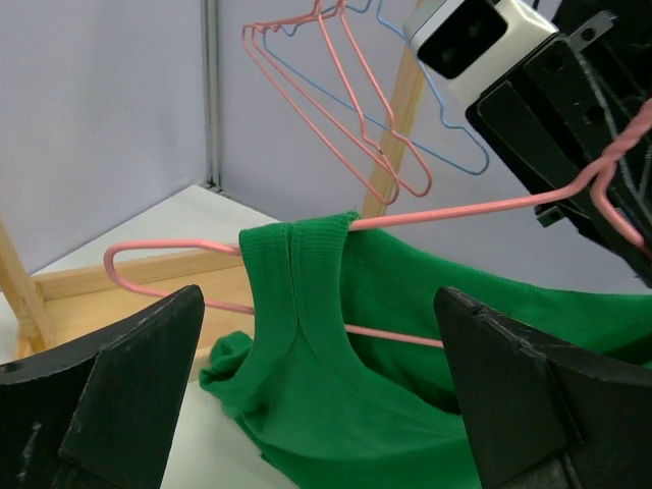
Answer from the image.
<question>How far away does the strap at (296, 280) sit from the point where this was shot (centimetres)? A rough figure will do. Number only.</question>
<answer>19</answer>
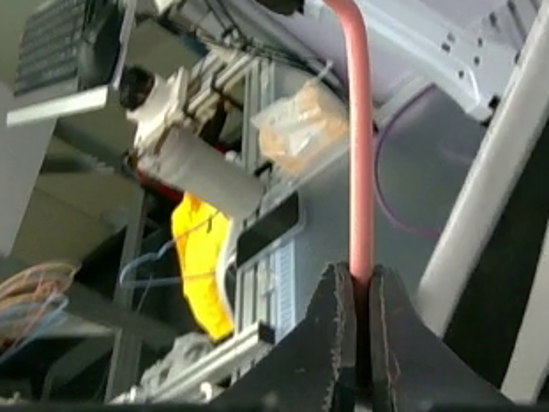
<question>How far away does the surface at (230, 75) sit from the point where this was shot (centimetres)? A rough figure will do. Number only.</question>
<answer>145</answer>
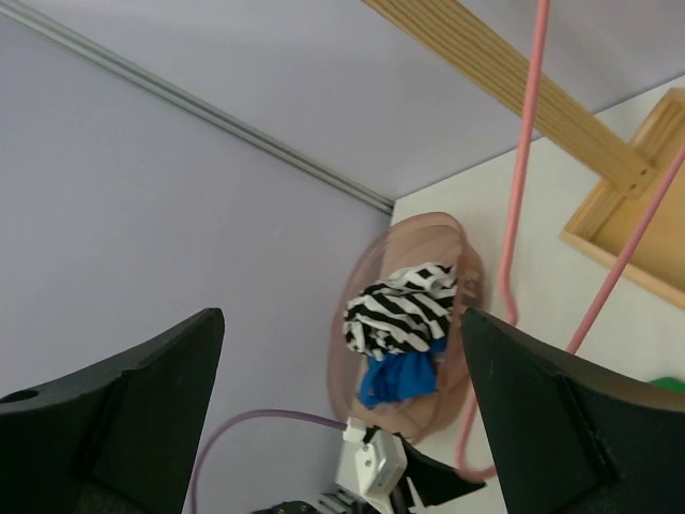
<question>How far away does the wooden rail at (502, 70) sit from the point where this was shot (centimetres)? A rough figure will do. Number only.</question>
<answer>43</answer>
